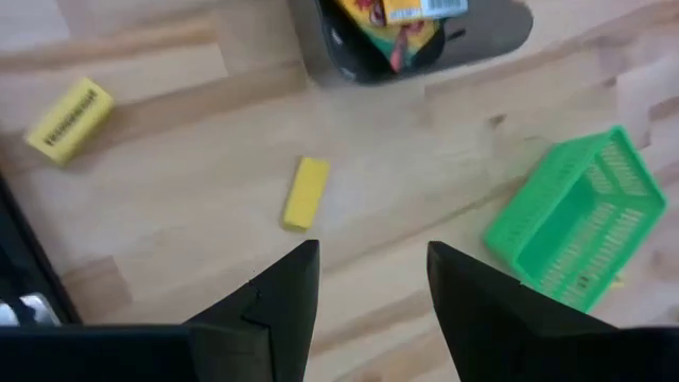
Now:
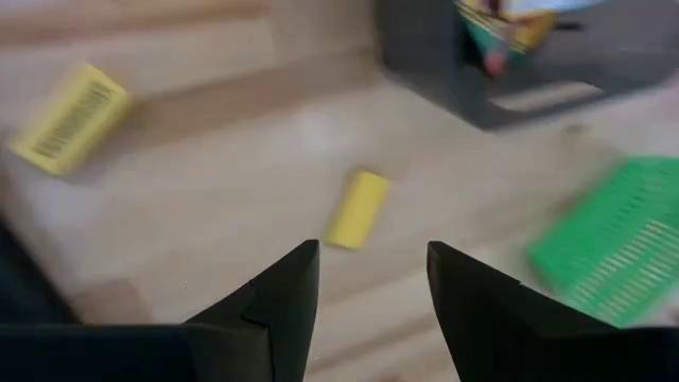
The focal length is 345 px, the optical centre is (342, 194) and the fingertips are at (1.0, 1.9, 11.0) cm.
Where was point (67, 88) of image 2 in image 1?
[69, 96]
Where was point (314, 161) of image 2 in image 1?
[264, 152]
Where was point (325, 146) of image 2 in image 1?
[271, 139]
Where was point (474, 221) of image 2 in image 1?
[421, 204]
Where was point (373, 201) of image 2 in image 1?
[319, 184]
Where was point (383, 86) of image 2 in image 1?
[312, 89]
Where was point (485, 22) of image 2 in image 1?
[377, 31]
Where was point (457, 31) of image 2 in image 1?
[358, 39]
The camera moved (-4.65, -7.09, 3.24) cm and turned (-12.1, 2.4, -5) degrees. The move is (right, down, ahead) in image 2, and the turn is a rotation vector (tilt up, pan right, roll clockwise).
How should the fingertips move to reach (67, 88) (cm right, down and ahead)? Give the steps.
In image 1: (69, 96)
Lens distortion: small
Corrected for the turn = (69, 96) rotated by (12.1, -2.4, 5) degrees = (30, -23)
Disparity in y = -23 − 88 = -111 px
Pixels from centre = -23 − 194 = -217 px
Depth = (focal length × move down − pixels from centre × move ahead) / disparity = (345 × (-7.09) − (-217) × 3.24) / (-111) = (-2446.05 − (-703.08)) / (-111) = -1742.97 / (-111) = 15.7 cm
Right of the camera ≈ -12.7 cm
Down from the camera ≈ -4.9 cm
Offset = (right, down, depth) − fingertips = (-12.7, -4.9, 15.7) − (1.0, 1.9, 11.0) = (-13.7, -6.8, 4.7) cm
Is that point where the fingertips would close? no
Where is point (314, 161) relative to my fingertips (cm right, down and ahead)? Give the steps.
In image 1: (264, 152)
Lens distortion: small
Corrected for the turn = (264, 152) rotated by (12.1, -2.4, 5) degrees = (252, 66)
Disparity in y = 66 − 161 = -95 px
Pixels from centre = 66 − 194 = -128 px
Depth = (focal length × move down − pixels from centre × move ahead) / disparity = (345 × (-7.09) − (-128) × 3.24) / (-95) = (-2446.05 − (-414.72)) / (-95) = -2031.33 / (-95) = 21.4 cm
Right of the camera = (x − centre x) × depth / focal length = (314 − 342) × 21.4 / 345 = -1.7 cm
Down from the camera = (y − centre y) × depth / focal length = (161 − 194) × 21.4 / 345 = -2.0 cm
Offset = (right, down, depth) − fingertips = (-1.7, -2.0, 21.4) − (1.0, 1.9, 11.0) = (-2.7, -3.9, 10.4) cm
Is that point where the fingertips would close? no
